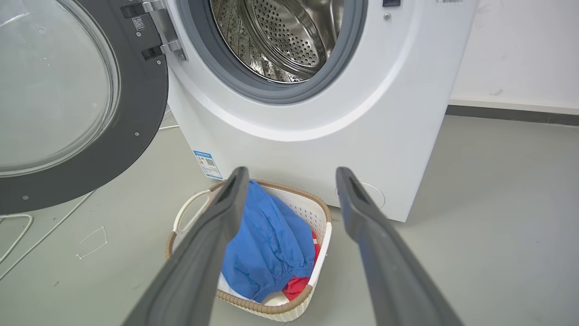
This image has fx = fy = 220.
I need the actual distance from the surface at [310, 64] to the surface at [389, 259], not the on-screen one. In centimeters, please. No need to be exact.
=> approximately 79 centimeters
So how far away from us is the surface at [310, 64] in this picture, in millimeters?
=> approximately 774 millimeters
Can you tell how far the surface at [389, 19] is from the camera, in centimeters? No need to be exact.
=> approximately 30 centimeters
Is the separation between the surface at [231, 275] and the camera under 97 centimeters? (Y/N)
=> Y
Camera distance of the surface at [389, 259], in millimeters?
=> approximately 67 millimeters
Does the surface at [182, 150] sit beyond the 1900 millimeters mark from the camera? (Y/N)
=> N
